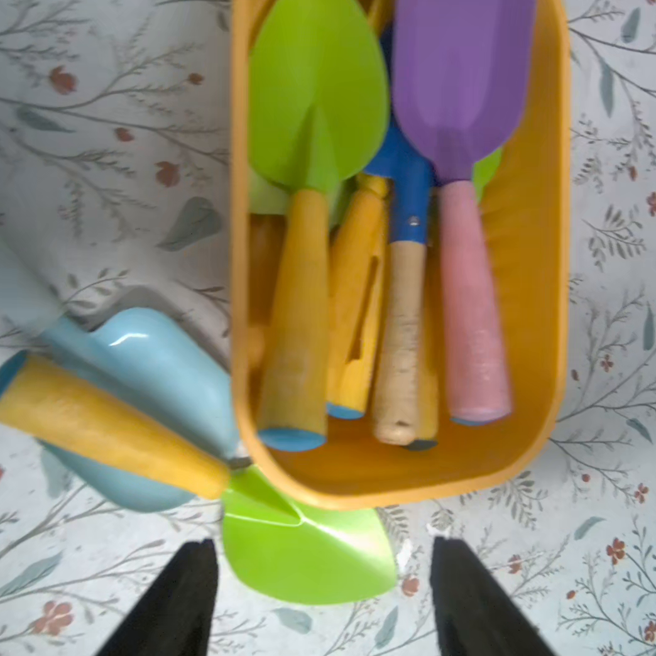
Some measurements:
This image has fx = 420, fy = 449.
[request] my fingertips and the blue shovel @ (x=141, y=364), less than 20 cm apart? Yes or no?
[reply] Yes
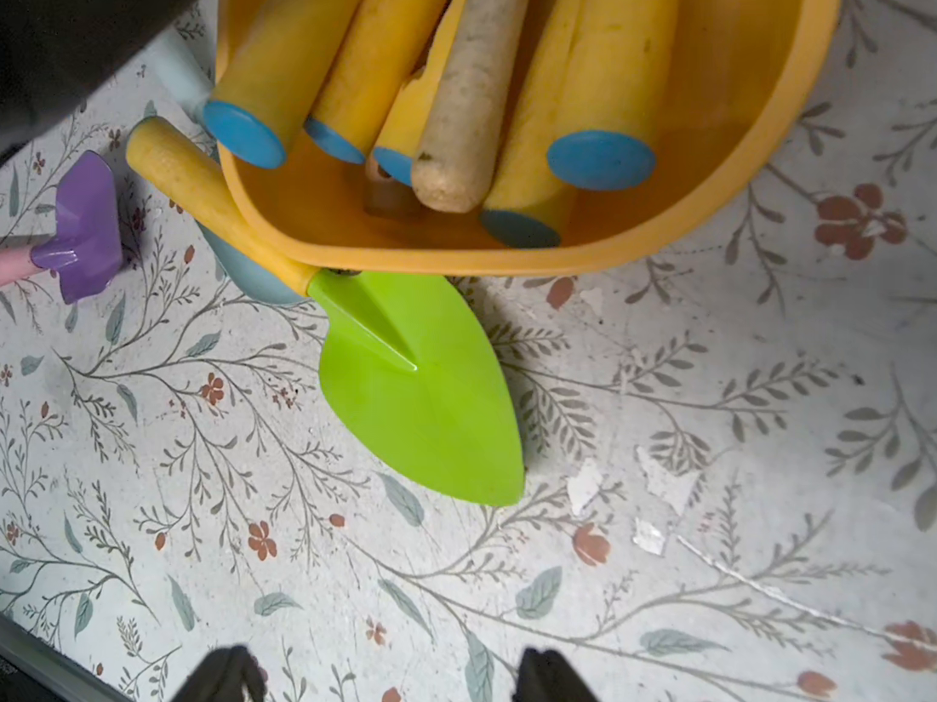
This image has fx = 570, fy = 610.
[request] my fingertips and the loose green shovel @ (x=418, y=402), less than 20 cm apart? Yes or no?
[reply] Yes
